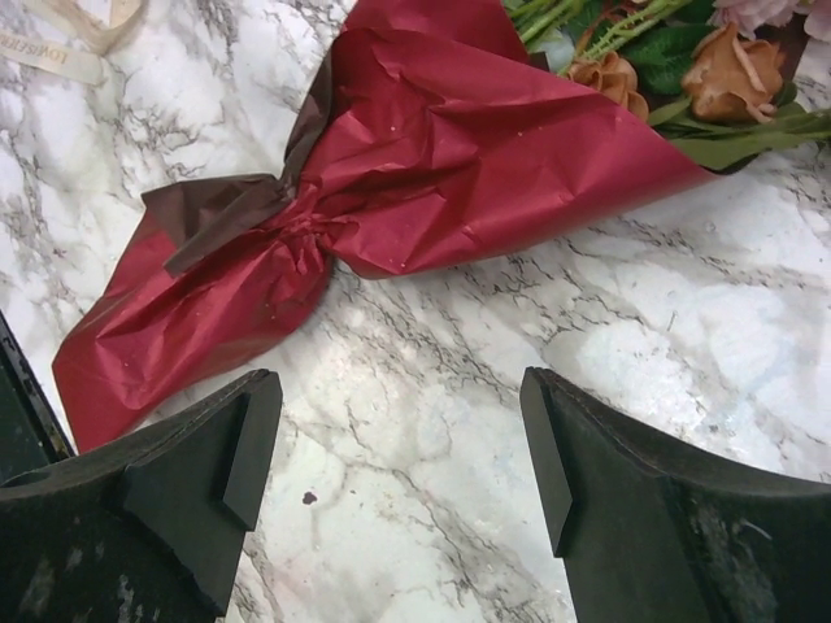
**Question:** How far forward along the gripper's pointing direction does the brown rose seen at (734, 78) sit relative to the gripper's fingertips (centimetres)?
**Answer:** Something like 14.4 cm.

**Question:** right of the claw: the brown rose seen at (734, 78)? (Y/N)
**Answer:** Y.

